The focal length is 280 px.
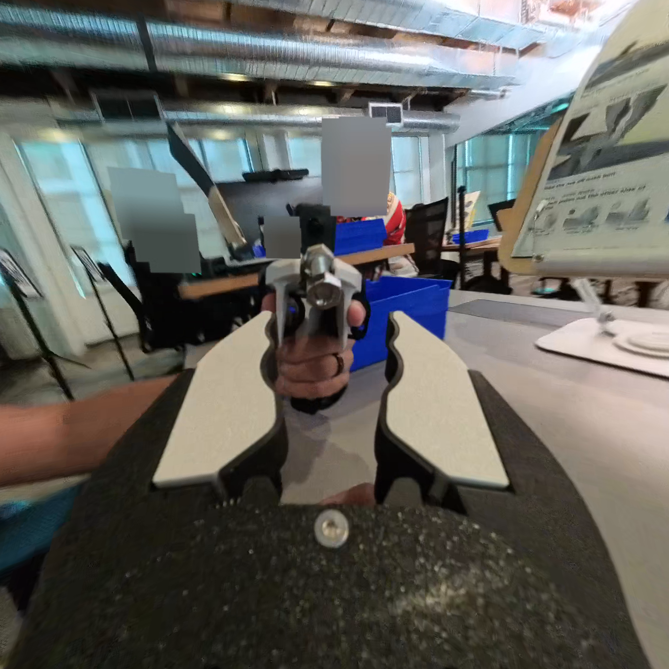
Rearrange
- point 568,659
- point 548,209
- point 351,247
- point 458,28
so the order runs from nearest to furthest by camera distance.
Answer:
1. point 568,659
2. point 548,209
3. point 351,247
4. point 458,28

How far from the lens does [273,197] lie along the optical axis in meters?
3.803

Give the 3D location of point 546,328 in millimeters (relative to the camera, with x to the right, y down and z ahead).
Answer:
(362, -11, 479)

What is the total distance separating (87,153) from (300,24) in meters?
3.213

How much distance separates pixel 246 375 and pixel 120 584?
52 mm

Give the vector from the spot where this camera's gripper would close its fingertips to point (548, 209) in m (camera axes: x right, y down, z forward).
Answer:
(0.289, -0.159, 0.234)

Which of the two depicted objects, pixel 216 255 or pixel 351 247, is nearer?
pixel 351 247

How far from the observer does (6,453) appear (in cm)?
28.7

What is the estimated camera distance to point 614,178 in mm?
323

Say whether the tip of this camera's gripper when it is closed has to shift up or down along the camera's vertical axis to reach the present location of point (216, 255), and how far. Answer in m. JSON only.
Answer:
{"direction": "up", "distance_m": 1.248}

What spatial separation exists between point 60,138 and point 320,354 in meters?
5.415

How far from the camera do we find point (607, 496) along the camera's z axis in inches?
7.61

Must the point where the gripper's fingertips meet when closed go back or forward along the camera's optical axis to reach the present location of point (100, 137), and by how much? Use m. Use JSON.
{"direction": "forward", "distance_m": 3.660}

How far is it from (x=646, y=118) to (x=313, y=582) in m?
0.521

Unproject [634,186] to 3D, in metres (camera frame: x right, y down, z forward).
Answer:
(0.327, -0.161, 0.306)

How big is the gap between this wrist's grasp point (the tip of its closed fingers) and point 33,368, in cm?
496.7

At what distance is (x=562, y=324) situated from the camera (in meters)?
0.483

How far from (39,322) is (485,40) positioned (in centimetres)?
643.0

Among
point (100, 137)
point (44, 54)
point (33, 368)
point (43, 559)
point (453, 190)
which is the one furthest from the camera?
point (100, 137)

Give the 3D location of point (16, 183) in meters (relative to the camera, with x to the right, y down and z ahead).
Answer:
(-3.912, -1.852, 3.450)

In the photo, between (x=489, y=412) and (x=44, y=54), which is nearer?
(x=489, y=412)

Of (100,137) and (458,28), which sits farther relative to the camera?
(100,137)

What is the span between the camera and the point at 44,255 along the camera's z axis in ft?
12.157

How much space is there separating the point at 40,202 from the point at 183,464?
5.459 meters

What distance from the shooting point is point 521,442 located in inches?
2.70

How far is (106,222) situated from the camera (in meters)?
4.049

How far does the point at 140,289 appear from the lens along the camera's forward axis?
1796 mm
